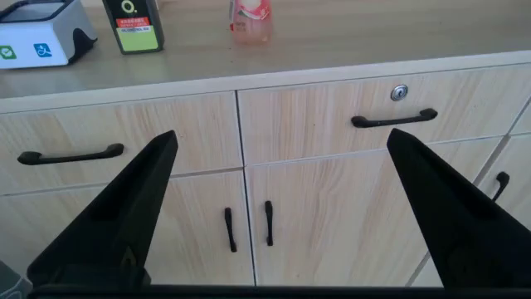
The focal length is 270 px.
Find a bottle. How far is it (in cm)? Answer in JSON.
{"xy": [251, 21], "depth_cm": 37.7}
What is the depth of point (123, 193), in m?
0.084
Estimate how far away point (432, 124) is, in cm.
42.3
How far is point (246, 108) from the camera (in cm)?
35.3
